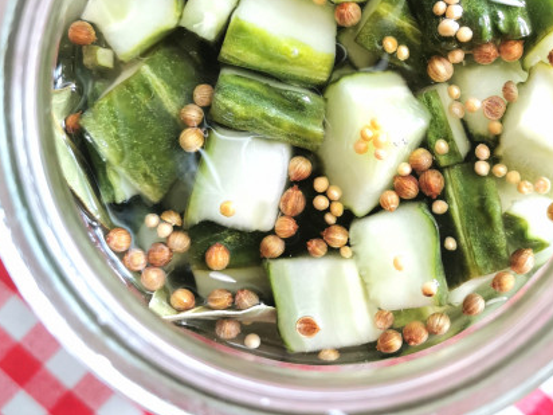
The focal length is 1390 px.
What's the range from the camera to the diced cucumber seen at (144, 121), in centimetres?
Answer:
Along the camera's viewing axis, the diced cucumber seen at (144, 121) is 18.9 cm out.
